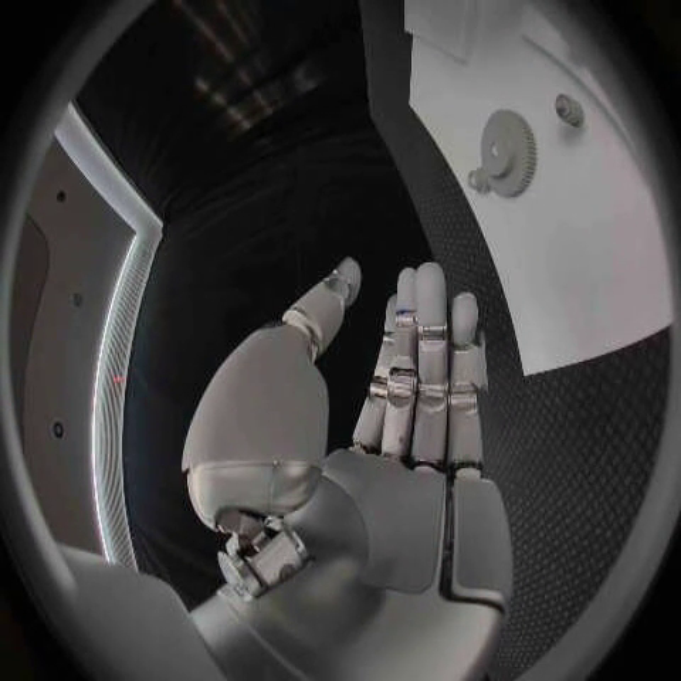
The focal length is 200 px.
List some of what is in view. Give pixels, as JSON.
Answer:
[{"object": "board", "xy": [568, 240]}, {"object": "gear", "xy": [504, 144]}]

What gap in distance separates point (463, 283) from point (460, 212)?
0.080m

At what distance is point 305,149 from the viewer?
3.872 feet

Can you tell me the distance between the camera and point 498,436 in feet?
0.618

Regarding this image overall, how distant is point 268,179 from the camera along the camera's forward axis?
114.5 centimetres

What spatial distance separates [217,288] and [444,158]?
3.639 ft

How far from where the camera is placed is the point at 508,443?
167 millimetres

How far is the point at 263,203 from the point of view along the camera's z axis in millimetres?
1079

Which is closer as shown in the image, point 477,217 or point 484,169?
point 484,169

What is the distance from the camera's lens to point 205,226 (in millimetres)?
1095

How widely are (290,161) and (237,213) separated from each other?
0.492 m

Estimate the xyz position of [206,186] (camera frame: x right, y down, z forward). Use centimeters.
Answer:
(-119.0, -107.5, 122.2)

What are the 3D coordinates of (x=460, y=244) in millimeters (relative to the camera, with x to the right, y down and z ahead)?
(163, -109, 231)

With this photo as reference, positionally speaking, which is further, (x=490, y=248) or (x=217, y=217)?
(x=217, y=217)

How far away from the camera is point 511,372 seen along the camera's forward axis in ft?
0.531

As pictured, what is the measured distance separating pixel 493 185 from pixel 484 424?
23.8 cm

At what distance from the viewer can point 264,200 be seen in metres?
1.086

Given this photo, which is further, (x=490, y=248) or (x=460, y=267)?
(x=460, y=267)
